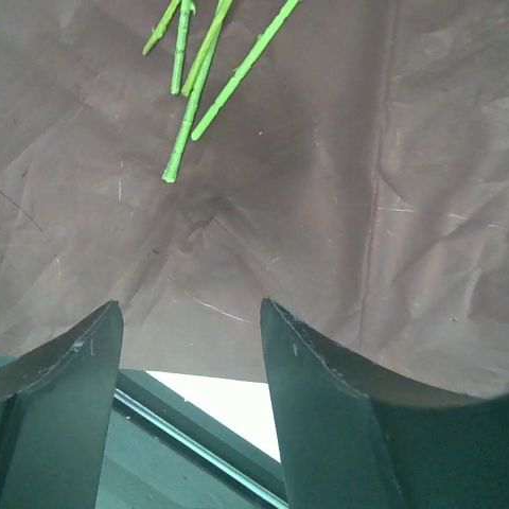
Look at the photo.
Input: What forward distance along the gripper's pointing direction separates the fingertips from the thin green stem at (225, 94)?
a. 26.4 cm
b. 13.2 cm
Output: b.
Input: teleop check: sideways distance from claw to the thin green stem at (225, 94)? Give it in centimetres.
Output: right by 1.8 cm
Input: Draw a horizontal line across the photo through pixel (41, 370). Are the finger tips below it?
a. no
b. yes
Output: a.
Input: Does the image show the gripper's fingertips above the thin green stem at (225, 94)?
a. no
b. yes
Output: a.
